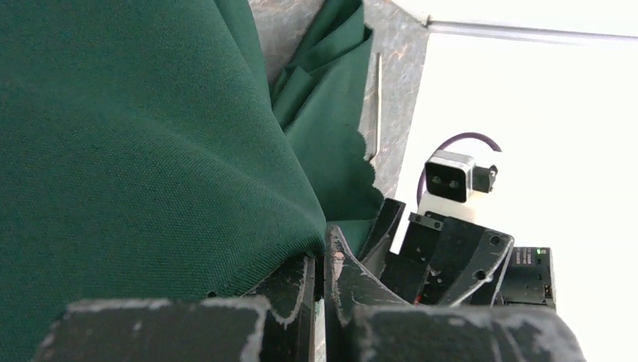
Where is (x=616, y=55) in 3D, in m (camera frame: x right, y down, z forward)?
(0.507, -0.213, 0.595)

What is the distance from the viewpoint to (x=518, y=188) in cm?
70.7

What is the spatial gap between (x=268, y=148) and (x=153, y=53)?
0.180 feet

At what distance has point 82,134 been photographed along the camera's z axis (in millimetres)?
108

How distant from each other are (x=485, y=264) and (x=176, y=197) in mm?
254

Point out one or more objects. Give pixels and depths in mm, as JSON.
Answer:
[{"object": "cloth", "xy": [134, 134], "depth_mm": 111}, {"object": "thin silver utensil", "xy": [379, 105], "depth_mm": 571}]

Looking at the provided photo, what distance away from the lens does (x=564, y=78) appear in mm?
637

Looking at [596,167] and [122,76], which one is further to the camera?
[596,167]

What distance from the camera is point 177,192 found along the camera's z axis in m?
0.106

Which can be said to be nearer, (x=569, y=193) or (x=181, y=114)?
(x=181, y=114)

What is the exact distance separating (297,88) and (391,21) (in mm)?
284

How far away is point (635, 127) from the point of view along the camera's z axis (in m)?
0.598

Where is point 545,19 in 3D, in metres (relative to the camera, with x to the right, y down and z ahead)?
(0.379, -0.270, 0.587)

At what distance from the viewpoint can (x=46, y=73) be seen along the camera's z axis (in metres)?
0.118

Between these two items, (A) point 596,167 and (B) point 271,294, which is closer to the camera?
(B) point 271,294

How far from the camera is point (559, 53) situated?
2.086 feet

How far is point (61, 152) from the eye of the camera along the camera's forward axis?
0.105 m

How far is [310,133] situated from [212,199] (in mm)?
232
